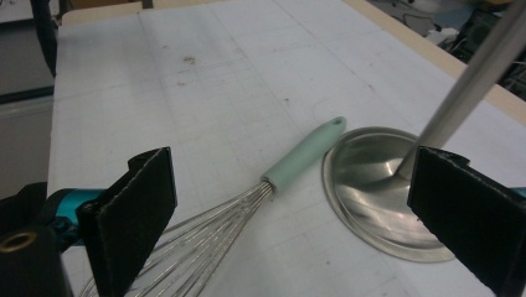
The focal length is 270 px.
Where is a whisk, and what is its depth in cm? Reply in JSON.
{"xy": [196, 241], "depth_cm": 21.4}
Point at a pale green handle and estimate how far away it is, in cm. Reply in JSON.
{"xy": [318, 141], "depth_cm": 26.3}
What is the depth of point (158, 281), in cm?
19.5
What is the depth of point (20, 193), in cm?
38.3
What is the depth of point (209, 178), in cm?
25.2
